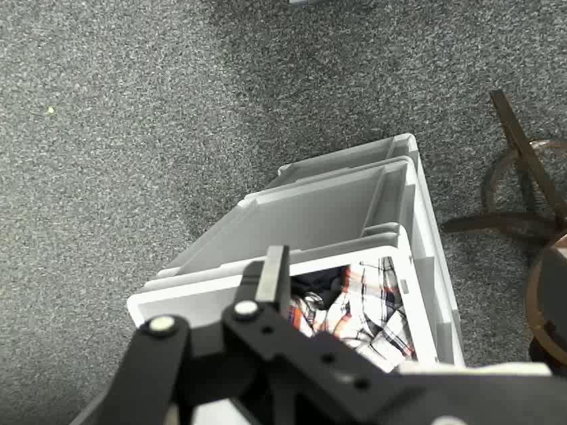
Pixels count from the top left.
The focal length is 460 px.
Question: From where the camera sits, does the plaid shirt @ (370,301) lie nearer than the spot at (521,42)? Return a boolean.
Answer: true

Question: From where the camera sits, does the spot at (466,228) lie nearer than the grey bin @ (417,308)? Return a boolean.
Answer: false

Question: From where the camera sits, does the spot at (45,96) lie nearer than the spot at (243,66)? Return a boolean.
Answer: false

Question: From where the camera sits, does the spot at (481,165) lie nearer than the spot at (330,285)? Return a boolean.
Answer: false

Question: Based on this photo, what's the distance between the grey bin @ (417,308) and the plaid shirt @ (370,301) in m? Number only.
Answer: 0.174

Question: Depth to the spot at (266,36), please. Give it in m. Number only.
Answer: 1.200

Question: How much distance lies between the spot at (521,42) and the spot at (266,36), point to point in m? Number only.
Answer: 0.628

